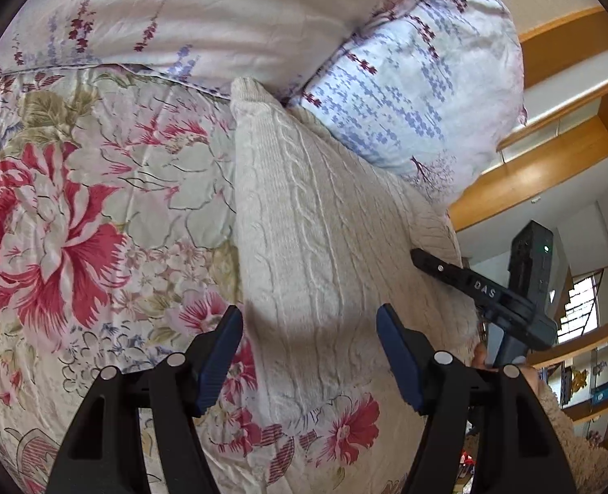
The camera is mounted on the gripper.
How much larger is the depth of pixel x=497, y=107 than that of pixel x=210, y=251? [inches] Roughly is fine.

around 5 inches

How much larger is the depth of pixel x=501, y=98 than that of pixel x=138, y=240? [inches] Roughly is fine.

around 5 inches

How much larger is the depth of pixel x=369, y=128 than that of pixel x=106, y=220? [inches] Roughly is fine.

around 6 inches

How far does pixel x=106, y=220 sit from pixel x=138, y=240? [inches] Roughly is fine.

around 1 inch

